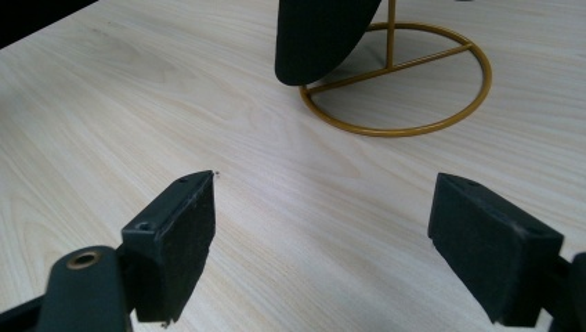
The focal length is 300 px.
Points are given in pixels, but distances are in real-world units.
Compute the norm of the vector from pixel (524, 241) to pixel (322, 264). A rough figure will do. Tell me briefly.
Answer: 0.12 m or so.
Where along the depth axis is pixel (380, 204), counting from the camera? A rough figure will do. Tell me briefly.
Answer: That's 0.19 m.
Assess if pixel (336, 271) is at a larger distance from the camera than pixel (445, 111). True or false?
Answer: False
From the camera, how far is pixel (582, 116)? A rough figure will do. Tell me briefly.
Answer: 0.20 m, roughly.
